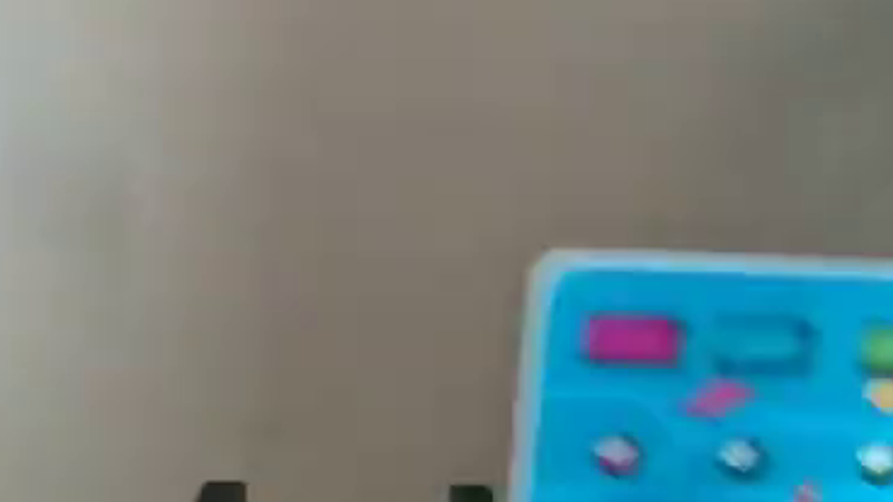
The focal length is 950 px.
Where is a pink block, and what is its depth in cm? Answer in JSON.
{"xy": [641, 340], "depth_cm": 23.9}
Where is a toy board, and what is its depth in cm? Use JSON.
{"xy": [884, 466], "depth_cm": 24.9}
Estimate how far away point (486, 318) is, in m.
0.240
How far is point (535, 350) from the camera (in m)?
0.243
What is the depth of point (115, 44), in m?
0.220
